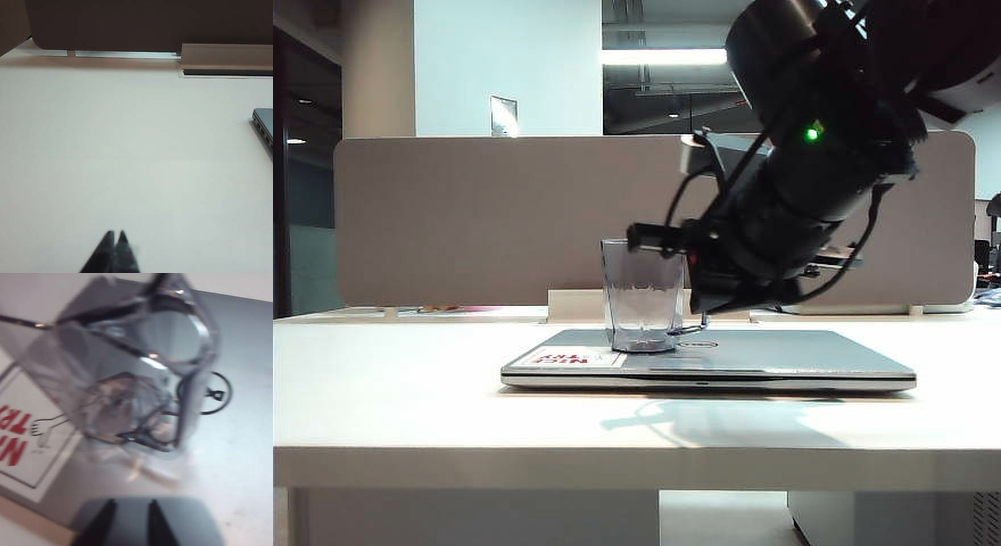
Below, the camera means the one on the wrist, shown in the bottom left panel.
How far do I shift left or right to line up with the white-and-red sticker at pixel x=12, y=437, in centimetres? 9.3 cm left
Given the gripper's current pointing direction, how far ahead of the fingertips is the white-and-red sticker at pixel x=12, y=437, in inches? 3.1 in
